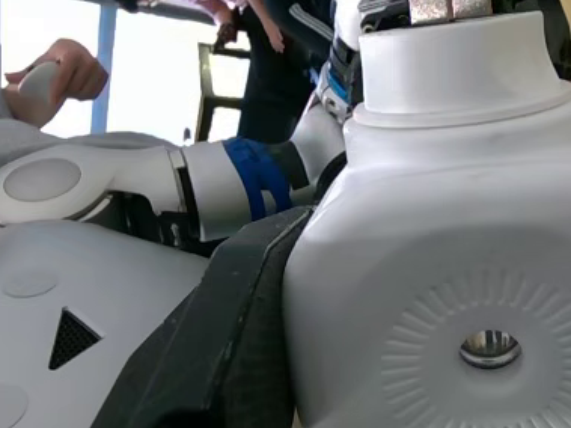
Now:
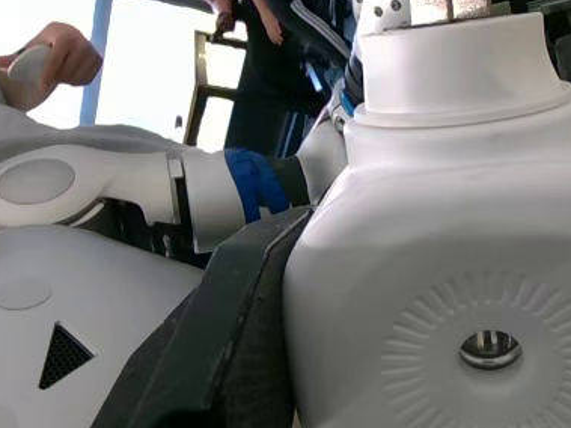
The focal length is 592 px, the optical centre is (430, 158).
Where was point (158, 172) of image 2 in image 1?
[161, 163]
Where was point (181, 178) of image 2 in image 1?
[183, 168]
